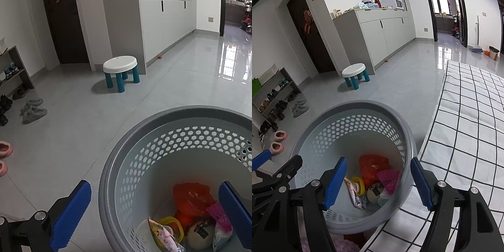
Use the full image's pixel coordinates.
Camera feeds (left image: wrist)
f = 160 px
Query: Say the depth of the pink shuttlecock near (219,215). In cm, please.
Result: About 26.1 centimetres from the camera.
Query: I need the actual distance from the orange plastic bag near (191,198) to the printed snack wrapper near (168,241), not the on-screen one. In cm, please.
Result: 10.8 centimetres or so.
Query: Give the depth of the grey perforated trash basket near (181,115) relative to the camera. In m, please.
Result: I'd estimate 0.252 metres.
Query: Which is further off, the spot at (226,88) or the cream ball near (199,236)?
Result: The spot at (226,88).
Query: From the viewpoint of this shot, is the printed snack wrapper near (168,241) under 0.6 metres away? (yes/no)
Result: yes
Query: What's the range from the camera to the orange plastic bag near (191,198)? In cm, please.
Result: Estimated at 31.1 centimetres.
